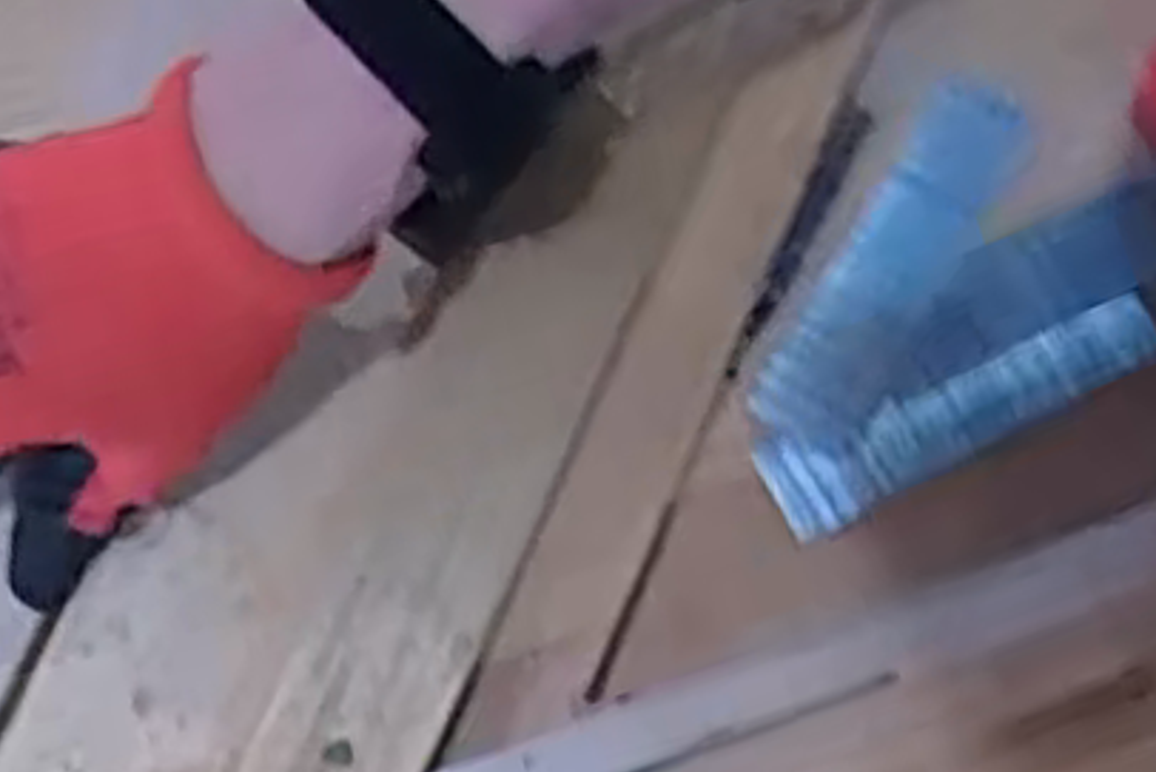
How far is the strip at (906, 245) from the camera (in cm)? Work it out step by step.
Opposite edges: (1000, 92), (779, 439)
Physical span ≈ 11.4 cm
Span in pixels = √((1000 - 779)² + (439 - 92)²) = 411 px
Focal length ≈ 1840 px
Distance from the camera = focal length · physical span / span in pixels = 1840 · 11.4 / 411 = 51.0 cm
